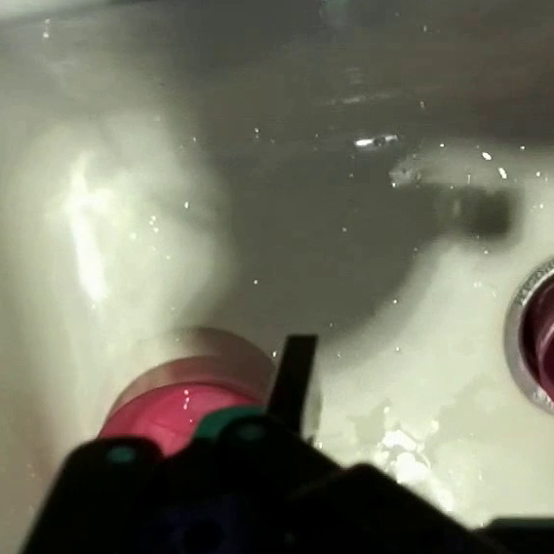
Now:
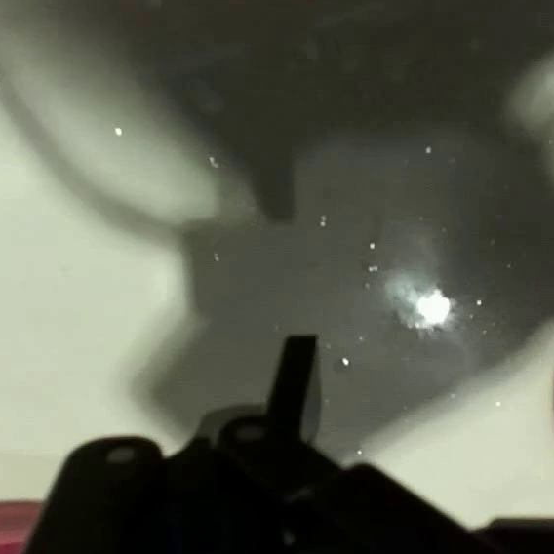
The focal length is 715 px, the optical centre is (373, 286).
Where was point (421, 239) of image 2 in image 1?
[442, 237]
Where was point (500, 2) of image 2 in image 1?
[489, 128]
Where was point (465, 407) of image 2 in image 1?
[456, 331]
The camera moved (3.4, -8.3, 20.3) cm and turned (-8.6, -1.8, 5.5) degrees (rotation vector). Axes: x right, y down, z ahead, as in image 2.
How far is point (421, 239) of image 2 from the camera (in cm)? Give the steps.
Match in image 1: (442, 237)
Lens distortion: small
With the camera's turn undone = (442, 237) rotated by (8.6, 1.8, -5.5) degrees = (456, 119)
Shift in y = 119 - 239 = -120 px
Pixels from centre = 119 - 286 = -167 px
Depth = (focal length * move down - pixels from centre * move ahead) / shift = (715 * (-8.3) - (-167) * 20.3) / (-120) = (-5934.5 - (-3390.1)) / (-120) = -2544.4 / (-120) = 21.2 cm
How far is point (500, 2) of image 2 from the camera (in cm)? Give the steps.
Match in image 1: (489, 128)
Lens distortion: small
With the camera's turn undone = (489, 128) rotated by (8.6, 1.8, -5.5) degrees = (496, -3)
Shift in y = -3 - 2 = -5 px, too small to triangulate
Depth: about 19.2 cm
